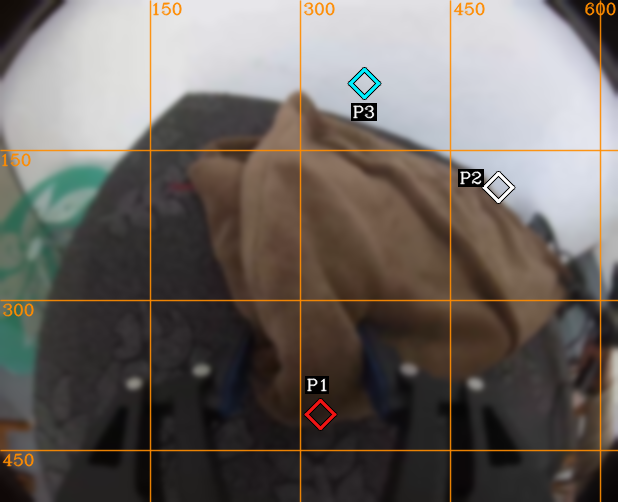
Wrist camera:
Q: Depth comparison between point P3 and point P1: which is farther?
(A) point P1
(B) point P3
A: (B) point P3
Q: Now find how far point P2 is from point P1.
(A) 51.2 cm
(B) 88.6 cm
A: (B) 88.6 cm
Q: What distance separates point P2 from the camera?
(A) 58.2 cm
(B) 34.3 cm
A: (A) 58.2 cm
